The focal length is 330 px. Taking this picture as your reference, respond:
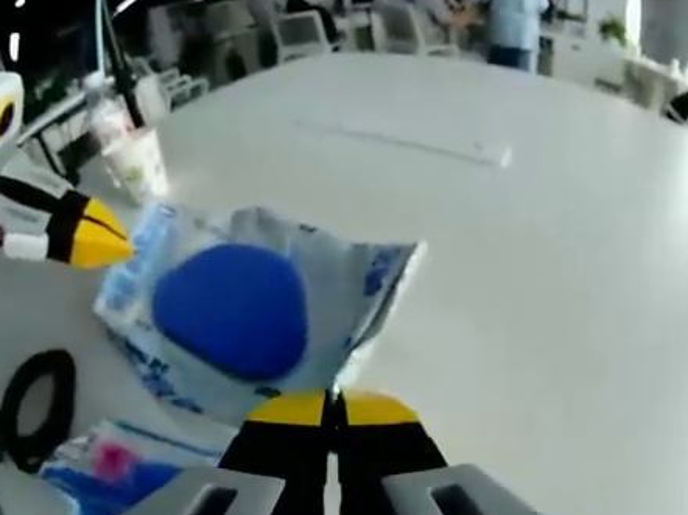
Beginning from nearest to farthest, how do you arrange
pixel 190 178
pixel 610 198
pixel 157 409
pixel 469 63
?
pixel 157 409, pixel 610 198, pixel 190 178, pixel 469 63

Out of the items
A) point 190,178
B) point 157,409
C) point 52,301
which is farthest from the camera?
point 190,178

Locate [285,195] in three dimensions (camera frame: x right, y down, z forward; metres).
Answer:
(-0.058, -0.062, 0.324)

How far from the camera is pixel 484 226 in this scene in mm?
259

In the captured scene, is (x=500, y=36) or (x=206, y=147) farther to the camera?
(x=500, y=36)

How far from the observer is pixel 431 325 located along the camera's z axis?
0.199 metres

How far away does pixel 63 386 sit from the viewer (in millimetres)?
167

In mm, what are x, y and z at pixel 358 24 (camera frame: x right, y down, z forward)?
(190, -2493, 2896)

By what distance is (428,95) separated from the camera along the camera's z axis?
51.6 centimetres

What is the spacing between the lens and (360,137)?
0.405 metres

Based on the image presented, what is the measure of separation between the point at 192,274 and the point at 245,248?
3.9 centimetres

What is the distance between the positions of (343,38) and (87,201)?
326.7cm

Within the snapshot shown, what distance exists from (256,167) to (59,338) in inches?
11.49

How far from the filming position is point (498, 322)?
193 millimetres

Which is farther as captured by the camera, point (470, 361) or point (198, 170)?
point (198, 170)

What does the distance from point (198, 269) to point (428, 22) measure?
231.0 centimetres

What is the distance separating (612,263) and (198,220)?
1.083 feet

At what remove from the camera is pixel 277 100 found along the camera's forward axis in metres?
0.585

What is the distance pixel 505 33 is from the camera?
177.4cm

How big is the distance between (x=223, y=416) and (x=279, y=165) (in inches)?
11.64

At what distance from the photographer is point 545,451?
0.421ft

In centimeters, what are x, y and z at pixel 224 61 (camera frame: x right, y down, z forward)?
(-155.8, -259.4, 360.8)
